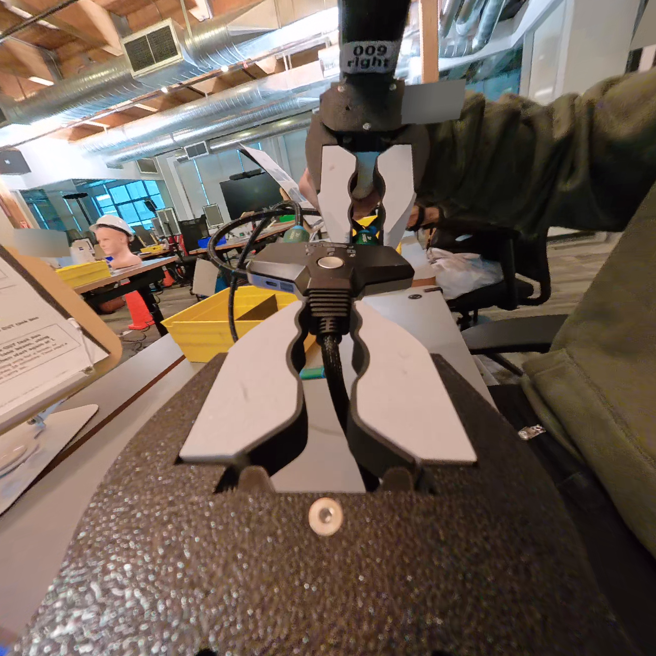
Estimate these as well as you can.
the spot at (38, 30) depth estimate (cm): 335.3
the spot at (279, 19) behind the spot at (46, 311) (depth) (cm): 236.3
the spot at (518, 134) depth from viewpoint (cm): 28.4
